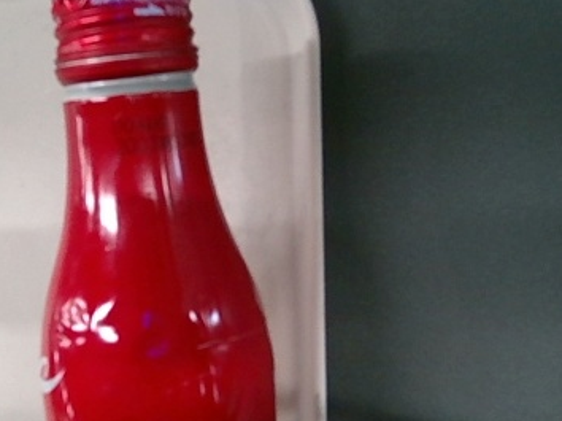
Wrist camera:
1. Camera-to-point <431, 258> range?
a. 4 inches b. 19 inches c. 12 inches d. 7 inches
d.
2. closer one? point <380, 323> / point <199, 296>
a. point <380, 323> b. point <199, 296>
b.
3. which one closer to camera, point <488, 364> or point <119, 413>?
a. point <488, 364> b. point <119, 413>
b.
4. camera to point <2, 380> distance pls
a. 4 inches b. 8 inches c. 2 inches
b.
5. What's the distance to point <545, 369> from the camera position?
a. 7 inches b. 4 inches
a.
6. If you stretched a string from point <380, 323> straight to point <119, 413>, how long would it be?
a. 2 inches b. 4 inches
b.
